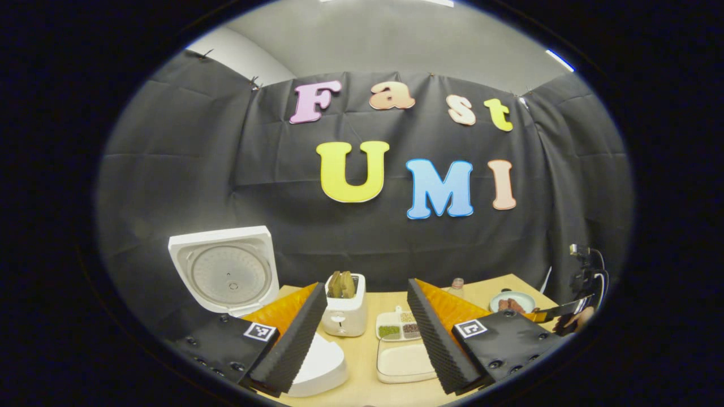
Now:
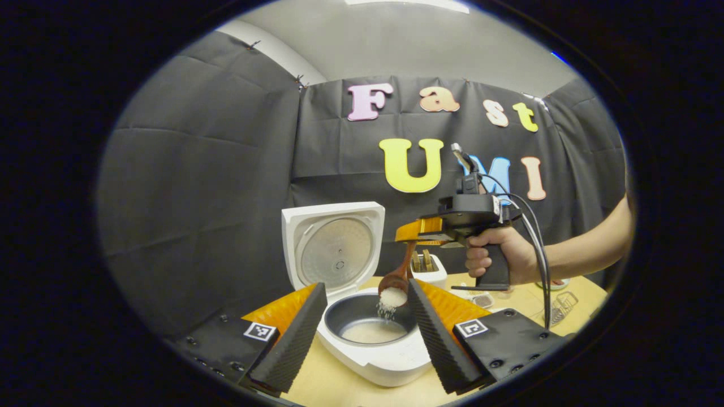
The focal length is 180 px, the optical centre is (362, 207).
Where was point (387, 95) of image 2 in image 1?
[334, 93]
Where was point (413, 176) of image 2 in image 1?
[351, 184]
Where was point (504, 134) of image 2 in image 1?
[469, 134]
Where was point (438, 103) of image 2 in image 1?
[390, 99]
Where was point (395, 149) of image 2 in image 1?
[333, 154]
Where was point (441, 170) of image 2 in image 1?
[384, 177]
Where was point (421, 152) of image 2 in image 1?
[362, 157]
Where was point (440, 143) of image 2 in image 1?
[385, 146]
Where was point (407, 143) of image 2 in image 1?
[347, 147]
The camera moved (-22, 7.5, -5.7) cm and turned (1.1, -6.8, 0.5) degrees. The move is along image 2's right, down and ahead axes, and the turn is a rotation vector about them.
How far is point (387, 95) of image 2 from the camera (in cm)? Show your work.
In image 1: (334, 93)
Lens distortion: too large to triangulate
Estimated depth ≈ 91.3 cm
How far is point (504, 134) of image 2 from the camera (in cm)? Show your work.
In image 1: (469, 134)
Lens distortion: too large to triangulate
Estimated depth ≈ 78.0 cm
